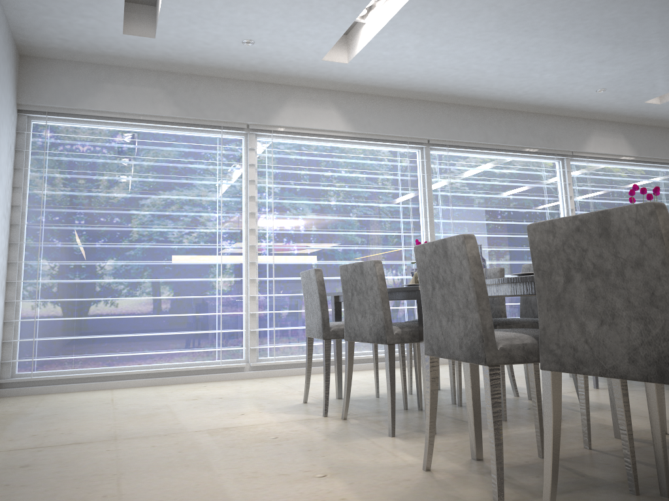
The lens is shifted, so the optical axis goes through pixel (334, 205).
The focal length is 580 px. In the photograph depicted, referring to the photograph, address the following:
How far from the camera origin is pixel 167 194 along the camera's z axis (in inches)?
187

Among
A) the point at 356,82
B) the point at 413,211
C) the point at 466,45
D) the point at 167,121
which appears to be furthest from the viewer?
the point at 413,211

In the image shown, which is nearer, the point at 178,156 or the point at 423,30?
the point at 423,30

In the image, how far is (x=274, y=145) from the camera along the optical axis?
5.17 metres

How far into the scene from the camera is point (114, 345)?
4.43 m

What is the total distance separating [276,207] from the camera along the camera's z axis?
5.08 metres

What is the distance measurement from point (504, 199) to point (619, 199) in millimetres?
1591

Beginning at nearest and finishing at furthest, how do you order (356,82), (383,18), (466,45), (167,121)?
(383,18)
(466,45)
(167,121)
(356,82)

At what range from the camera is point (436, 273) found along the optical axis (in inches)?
74.2

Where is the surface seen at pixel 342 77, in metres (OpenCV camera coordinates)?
(0.07, -1.11, 5.02)

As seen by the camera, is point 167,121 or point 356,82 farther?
point 356,82

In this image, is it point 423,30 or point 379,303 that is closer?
point 379,303

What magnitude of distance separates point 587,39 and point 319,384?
3274 millimetres

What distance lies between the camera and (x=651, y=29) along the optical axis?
4.27 metres

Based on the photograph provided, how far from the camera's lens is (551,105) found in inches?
232

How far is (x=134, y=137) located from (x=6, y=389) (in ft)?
6.79

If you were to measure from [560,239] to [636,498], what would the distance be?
32.6 inches

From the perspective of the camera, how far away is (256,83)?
5.03m

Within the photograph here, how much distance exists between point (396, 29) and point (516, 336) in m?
2.95

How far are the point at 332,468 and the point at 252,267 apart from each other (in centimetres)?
292

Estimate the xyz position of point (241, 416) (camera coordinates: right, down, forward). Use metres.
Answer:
(-0.49, 1.11, 3.02)

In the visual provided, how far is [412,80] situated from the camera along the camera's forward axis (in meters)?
5.12

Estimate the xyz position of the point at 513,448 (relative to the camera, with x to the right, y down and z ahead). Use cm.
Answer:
(69, 93, 221)
